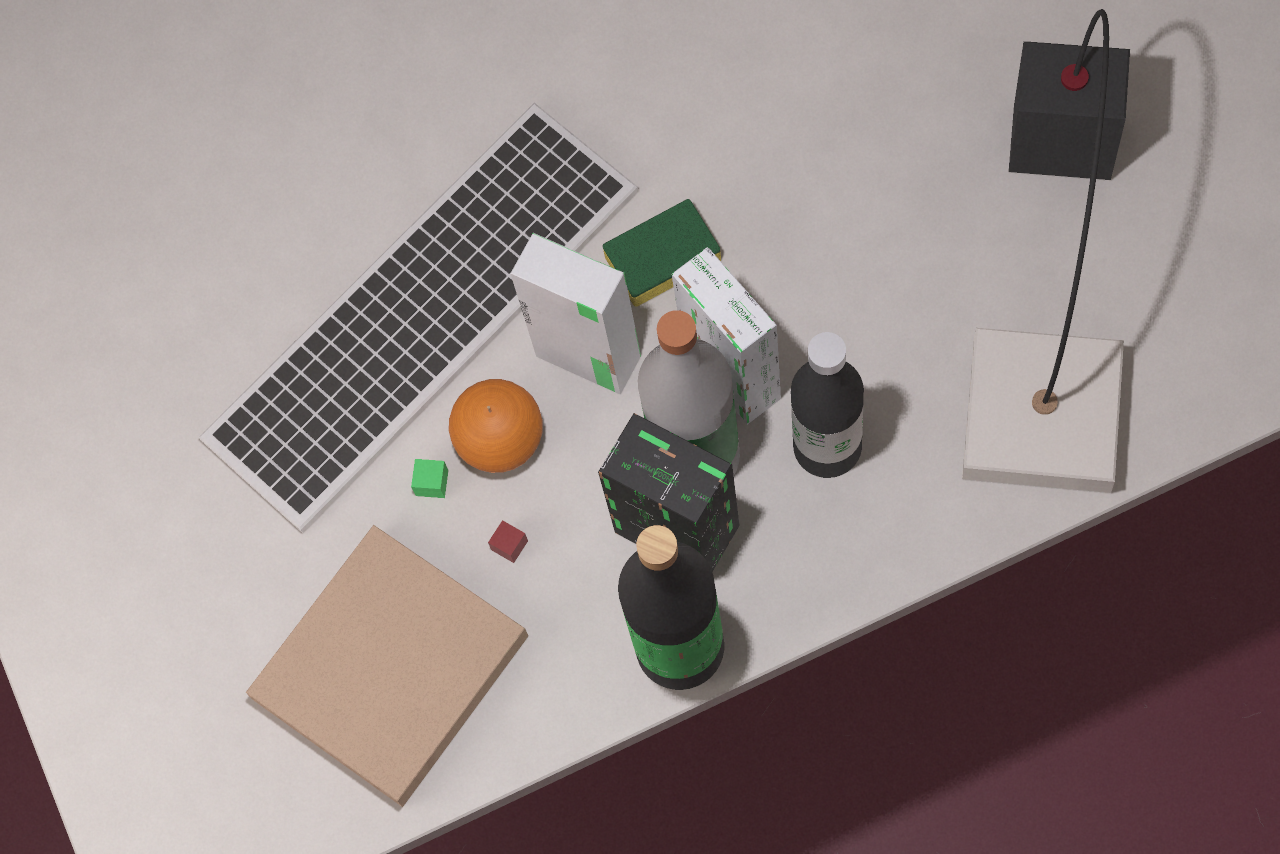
Along the camera's viewing axis, the box at (388, 665) is 2.1 m out.
The keyboard at (413, 318) and the cube at (508, 541) are 0.2 m apart.
In this image, the depth of the keyboard at (413, 318) is roughly 2.2 m.
From where the picture was taken, the bottle at (690, 388) is about 2.0 m away.
The difference in camera distance, pixel (451, 80) minus pixel (811, 364), is 0.4 m.
